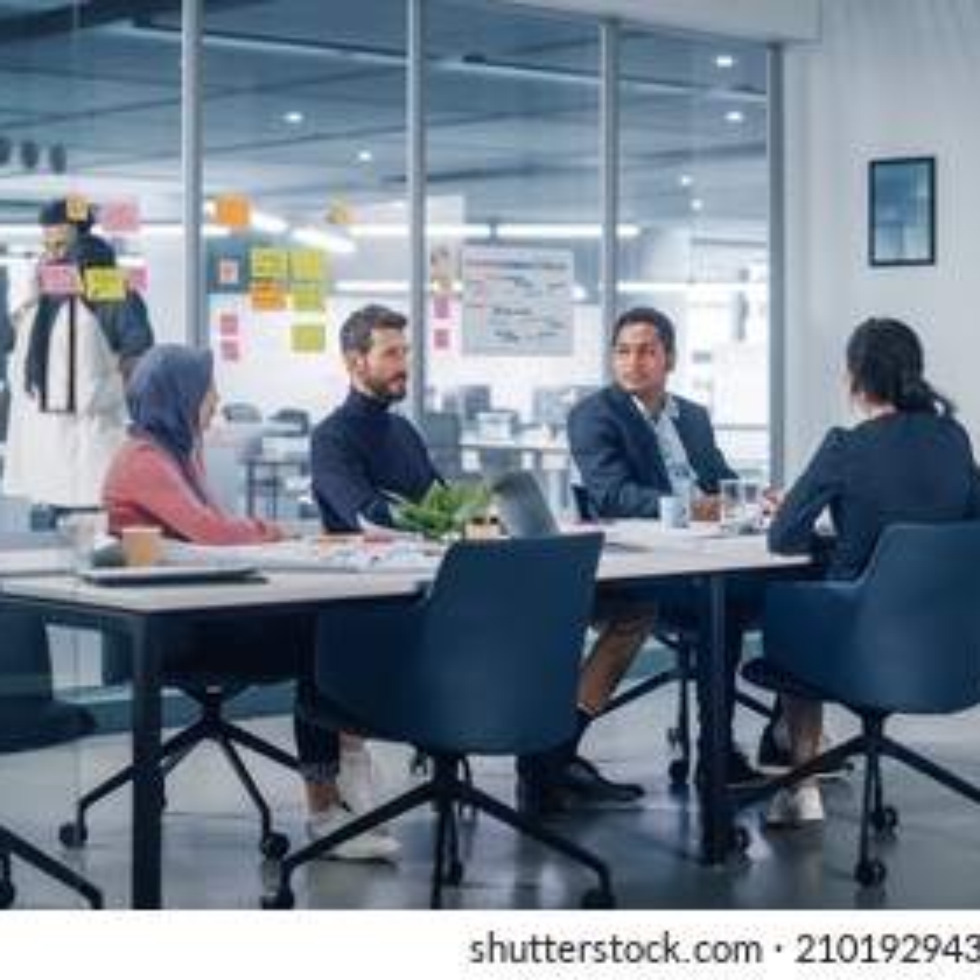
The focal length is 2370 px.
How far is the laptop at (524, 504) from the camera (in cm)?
504.7
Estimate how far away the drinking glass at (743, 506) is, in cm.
596.9
